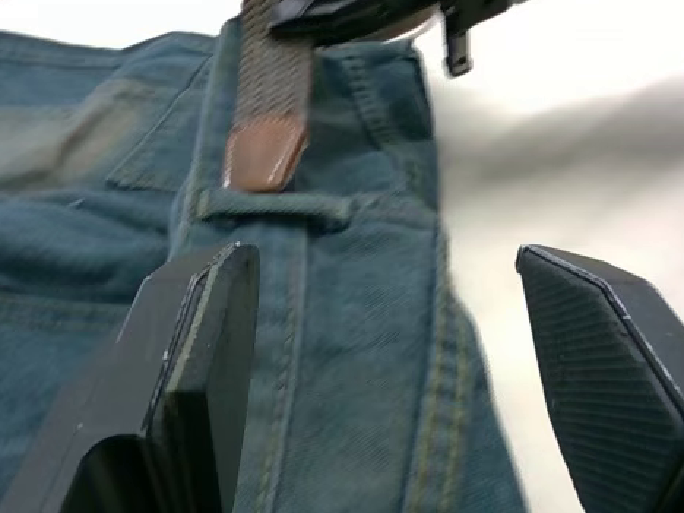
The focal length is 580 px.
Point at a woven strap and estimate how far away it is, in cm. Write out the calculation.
Location: (275, 70)
Edges: (239, 72), (311, 79)
Span in the image = sqrt((311 - 239)^2 + (79 - 72)^2) = 72 px
Physical span: about 3.1 cm
Distance = focal length * physical span / span in the image = 580 * 3.1 / 72 = 25.0 cm
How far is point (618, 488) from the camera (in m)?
0.066
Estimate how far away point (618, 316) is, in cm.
6.8
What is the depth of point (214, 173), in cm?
22.1
